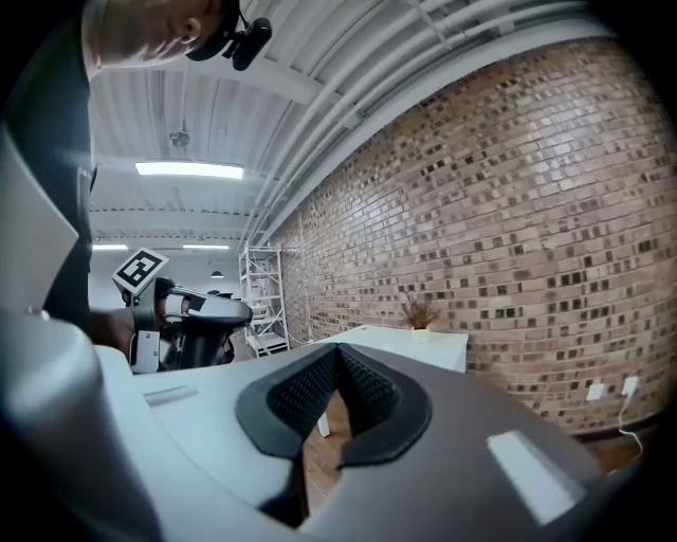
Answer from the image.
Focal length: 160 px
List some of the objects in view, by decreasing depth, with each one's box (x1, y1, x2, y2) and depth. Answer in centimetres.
1. white metal shelf rack: [239, 243, 290, 357]; 302.6 cm
2. dried plant in pot: [402, 292, 440, 338]; 74.7 cm

